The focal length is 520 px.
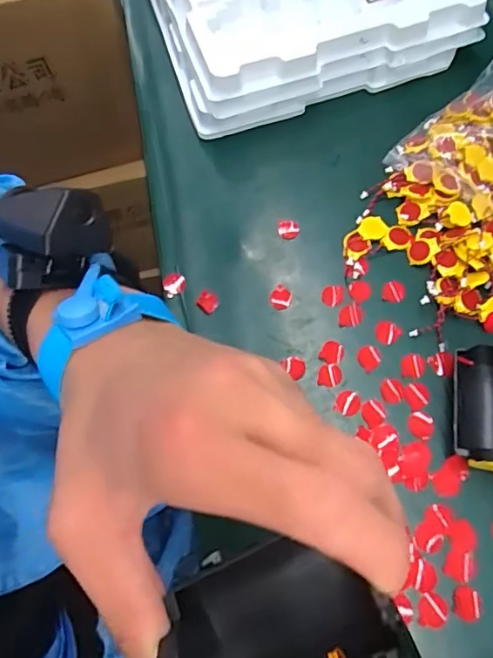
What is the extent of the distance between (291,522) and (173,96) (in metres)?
0.39

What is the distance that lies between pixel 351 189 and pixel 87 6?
30.9cm

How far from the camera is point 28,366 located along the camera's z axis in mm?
307

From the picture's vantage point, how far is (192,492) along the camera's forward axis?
0.16 m

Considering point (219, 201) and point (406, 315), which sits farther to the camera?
point (219, 201)

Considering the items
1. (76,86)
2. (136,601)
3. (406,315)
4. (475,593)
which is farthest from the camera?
(76,86)

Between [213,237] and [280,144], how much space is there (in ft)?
0.34

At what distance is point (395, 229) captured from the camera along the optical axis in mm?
382

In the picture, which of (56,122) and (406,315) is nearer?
(406,315)

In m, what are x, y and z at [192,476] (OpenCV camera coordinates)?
(-0.015, 0.039, 0.157)

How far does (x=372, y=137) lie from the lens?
0.40m

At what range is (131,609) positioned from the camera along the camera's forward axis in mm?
178

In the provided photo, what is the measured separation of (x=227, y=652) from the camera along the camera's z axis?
19.3 cm

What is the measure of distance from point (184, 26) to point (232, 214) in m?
0.17

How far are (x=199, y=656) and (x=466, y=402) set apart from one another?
22.4cm

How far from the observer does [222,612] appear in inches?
7.70

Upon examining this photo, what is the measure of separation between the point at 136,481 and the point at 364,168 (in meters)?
0.31

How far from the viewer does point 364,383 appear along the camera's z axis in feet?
1.17

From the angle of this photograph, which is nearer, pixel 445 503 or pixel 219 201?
pixel 445 503

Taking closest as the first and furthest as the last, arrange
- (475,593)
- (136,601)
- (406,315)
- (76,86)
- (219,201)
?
(136,601) → (475,593) → (406,315) → (219,201) → (76,86)

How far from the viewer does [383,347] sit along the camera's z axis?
0.36 meters

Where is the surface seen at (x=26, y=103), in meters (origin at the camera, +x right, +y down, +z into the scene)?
(-0.242, -0.249, 0.543)

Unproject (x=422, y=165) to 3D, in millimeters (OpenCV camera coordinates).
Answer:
(138, -129, 383)
